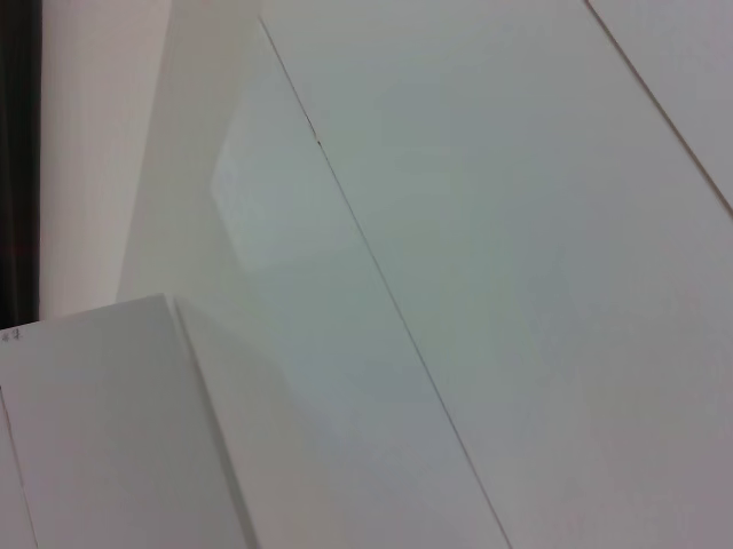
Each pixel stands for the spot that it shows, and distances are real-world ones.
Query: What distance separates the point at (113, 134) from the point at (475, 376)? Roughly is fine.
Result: They're about 117 centimeters apart.
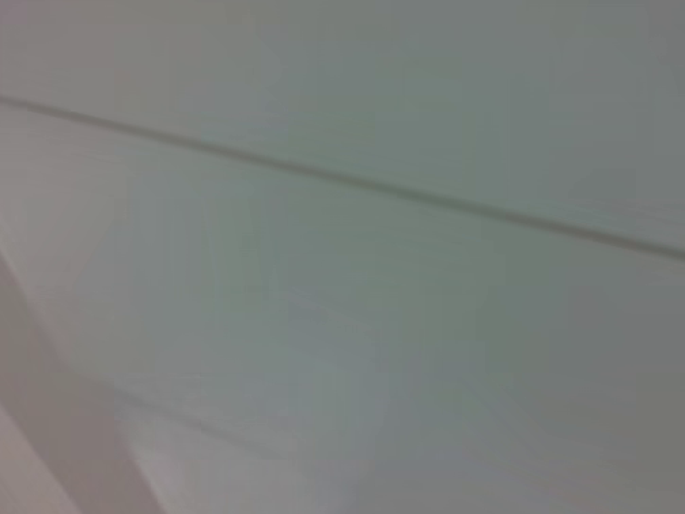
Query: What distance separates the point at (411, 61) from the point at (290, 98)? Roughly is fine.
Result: They're about 8 centimeters apart.
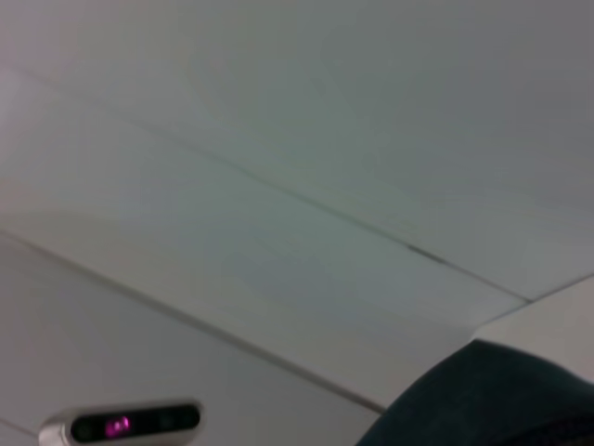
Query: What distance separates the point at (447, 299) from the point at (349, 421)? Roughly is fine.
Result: They're about 72 centimeters apart.
